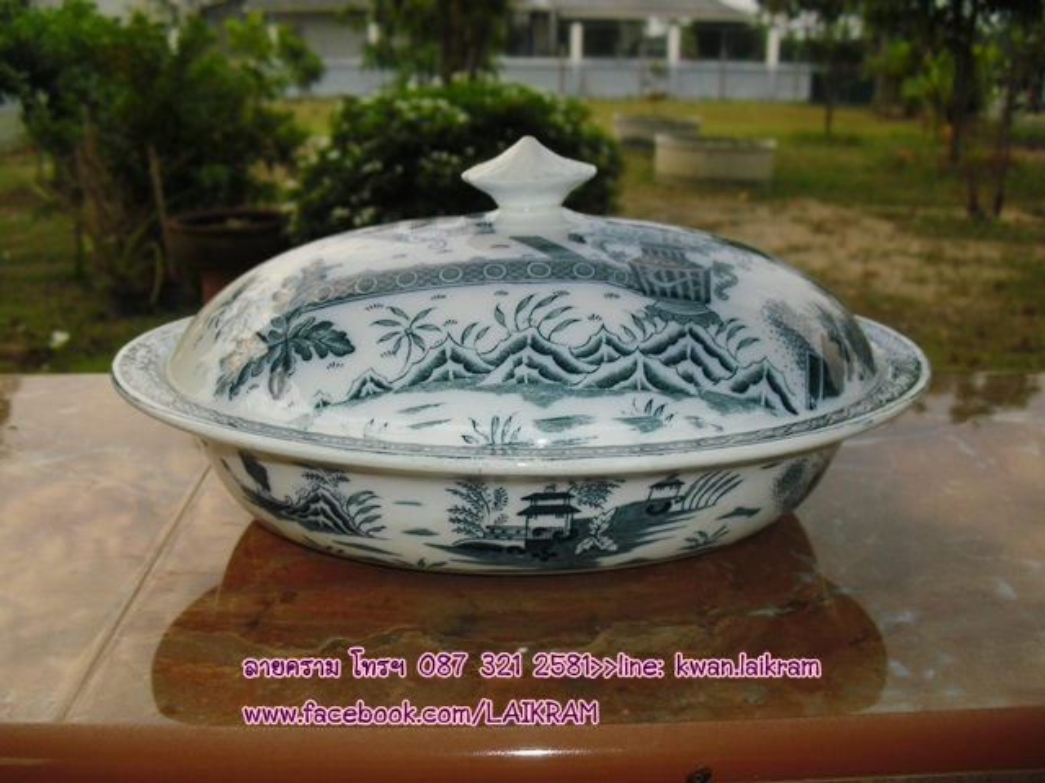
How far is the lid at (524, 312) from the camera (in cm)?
40.2
